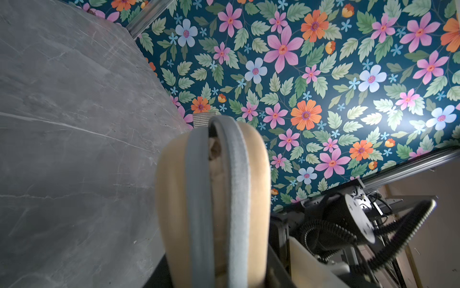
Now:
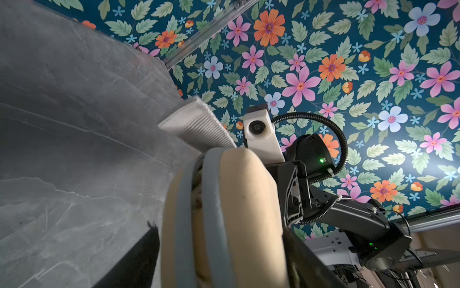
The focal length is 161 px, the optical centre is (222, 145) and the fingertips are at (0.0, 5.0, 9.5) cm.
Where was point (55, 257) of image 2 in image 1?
[15, 272]
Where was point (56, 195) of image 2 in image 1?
[3, 202]
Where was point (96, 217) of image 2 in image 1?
[63, 218]
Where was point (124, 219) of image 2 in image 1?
[100, 214]
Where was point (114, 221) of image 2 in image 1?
[88, 219]
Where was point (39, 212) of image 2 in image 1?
out of view
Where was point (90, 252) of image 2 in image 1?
[62, 257]
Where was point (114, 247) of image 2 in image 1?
[92, 245]
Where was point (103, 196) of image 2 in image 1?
[68, 194]
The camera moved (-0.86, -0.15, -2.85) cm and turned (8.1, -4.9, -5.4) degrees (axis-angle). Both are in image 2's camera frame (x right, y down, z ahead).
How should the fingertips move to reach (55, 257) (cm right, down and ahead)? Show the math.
Same point in image 1: (15, 272)
Lens distortion: small
Corrected for the turn = (15, 272) rotated by (-8.1, 4.9, 5.4) degrees = (16, 276)
Disparity in x = 16 - 55 = -39 px
Pixels from centre = 16 - 222 = -206 px
Depth = (focal length * move right - pixels from centre * move ahead) / disparity = (161 * (-0.86) - (-206) * (-2.85)) / (-39) = (-138.46 - 587.1) / (-39) = -725.56 / (-39) = 18.6 cm
Right of the camera ≈ -19.4 cm
Down from the camera ≈ 12.3 cm
Offset = (right, down, depth) - fingertips = (-19.4, 12.3, 18.6) - (0.0, 5.0, 9.5) = (-19.4, 7.3, 9.1) cm
Is that point where the fingertips would close? no
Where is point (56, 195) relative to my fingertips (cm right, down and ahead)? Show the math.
Same point in image 1: (3, 202)
Lens distortion: small
Corrected for the turn = (3, 202) rotated by (-8.1, 4.9, 5.4) degrees = (24, 202)
Disparity in x = 24 - 56 = -32 px
Pixels from centre = 24 - 222 = -198 px
Depth = (focal length * move right - pixels from centre * move ahead) / disparity = (161 * (-0.86) - (-198) * (-2.85)) / (-32) = (-138.46 - 564.3) / (-32) = -702.76 / (-32) = 22.0 cm
Right of the camera ≈ -22.7 cm
Down from the camera ≈ 6.4 cm
Offset = (right, down, depth) - fingertips = (-22.7, 6.4, 22.0) - (0.0, 5.0, 9.5) = (-22.7, 1.4, 12.5) cm
Is that point where the fingertips would close? no
